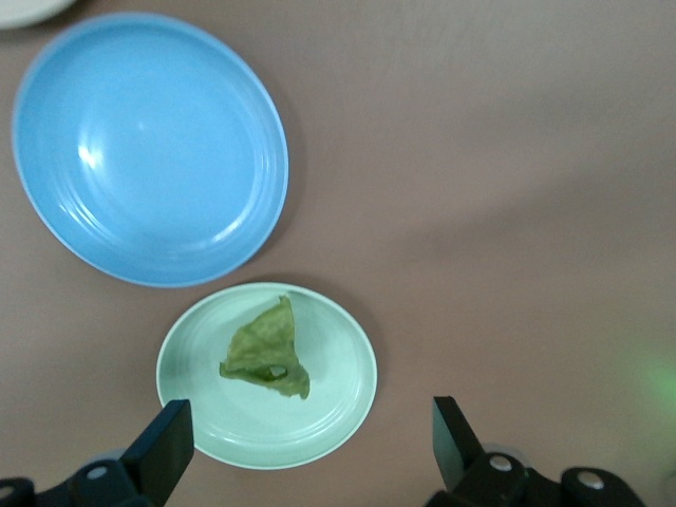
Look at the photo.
Operator: Based on the photo, which is closer to the gripper's fingertips: the green lettuce or the blue plate @ (151, 155)?
Robot: green lettuce
Operator: Which sideways direction should the gripper take to stay clear of the green plate @ (249, 427)?
Robot: right
Operator: The green plate @ (249, 427) stays where it is. Does the blue plate @ (151, 155) need to move up or down in the image to get there?
Robot: down
Operator: If the gripper moves 46 cm straight forward, do its fingertips overshoot the position level with the green plate @ (249, 427)? Answer yes or no.
Robot: Yes.
